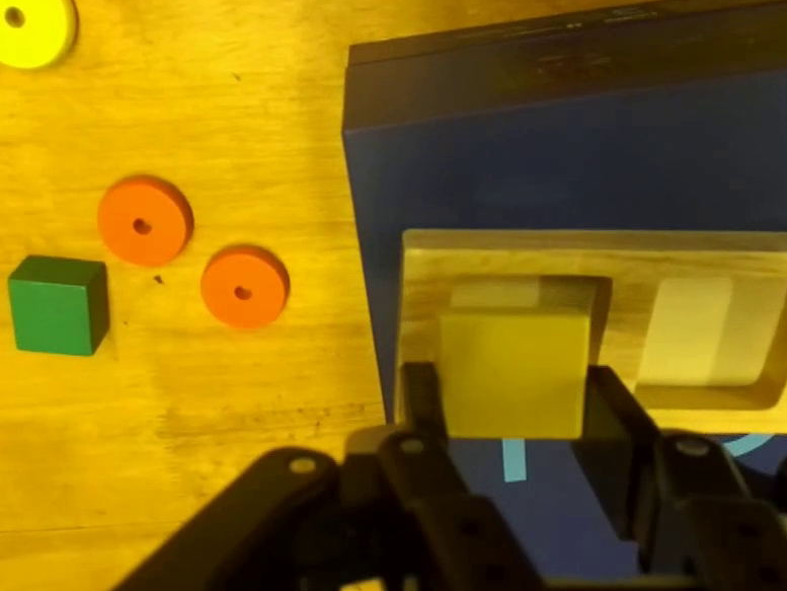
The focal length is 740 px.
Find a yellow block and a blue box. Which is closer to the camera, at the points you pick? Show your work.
Yellow block: pixel (515, 373), depth ≈ 15.6 cm
Blue box: pixel (636, 161), depth ≈ 17.7 cm
Depths: 15.6 < 17.7
Closer to the camera: yellow block
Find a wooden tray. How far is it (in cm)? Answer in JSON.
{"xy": [535, 244], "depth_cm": 17.7}
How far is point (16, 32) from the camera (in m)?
0.265
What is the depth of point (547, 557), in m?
0.241
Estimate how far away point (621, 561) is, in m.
0.242
